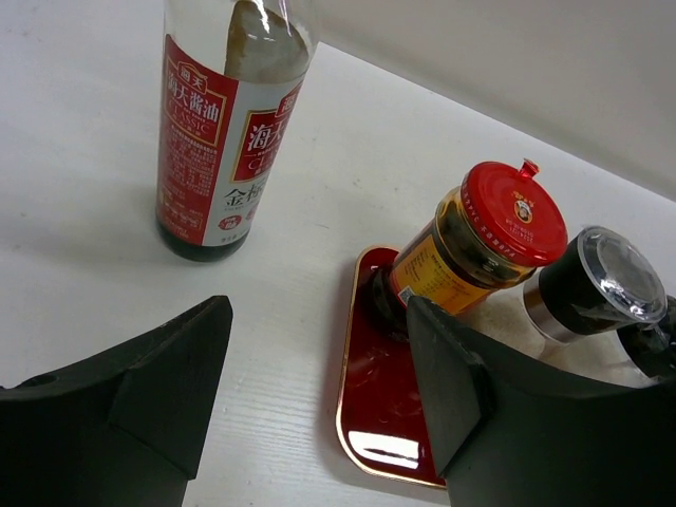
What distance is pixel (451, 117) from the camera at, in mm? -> That's 511 millimeters.
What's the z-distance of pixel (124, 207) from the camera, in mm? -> About 286 millimeters from the camera.
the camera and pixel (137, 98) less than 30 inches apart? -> Yes
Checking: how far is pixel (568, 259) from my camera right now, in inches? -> Its depth is about 9.3 inches.
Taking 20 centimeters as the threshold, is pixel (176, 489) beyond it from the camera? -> No
